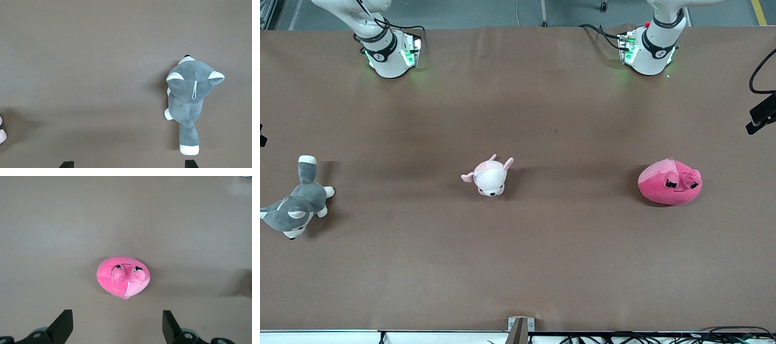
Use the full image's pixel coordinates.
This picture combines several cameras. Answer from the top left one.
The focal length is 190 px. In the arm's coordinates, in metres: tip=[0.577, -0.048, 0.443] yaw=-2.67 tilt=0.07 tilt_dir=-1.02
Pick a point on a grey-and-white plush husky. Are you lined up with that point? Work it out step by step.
Grey-and-white plush husky: pixel (192, 92)
Spot straight below the gripper: (138, 107)
Error right in the picture ~ 0.135 m
Error up in the picture ~ 0.052 m
Picture right, in the arm's axes = (cos(yaw), sin(yaw)) = (cos(-2.67), sin(-2.67)) = (-0.891, -0.454)
Picture up, in the arm's axes = (-sin(yaw), cos(yaw)) = (0.454, -0.891)
Move = error right * picture right + error up * picture up = 0.135 * (-0.891, -0.454) + 0.052 * (0.454, -0.891) = (-0.097, -0.108) m
New position = tip + move = (0.577, -0.048) + (-0.097, -0.108) = (0.480, -0.156) m
Length of the move = sqrt((-0.097)**2 + (-0.108)**2) = 0.145 m
Lined up (within 0.02 m)? 0.145 >= 0.02, so no
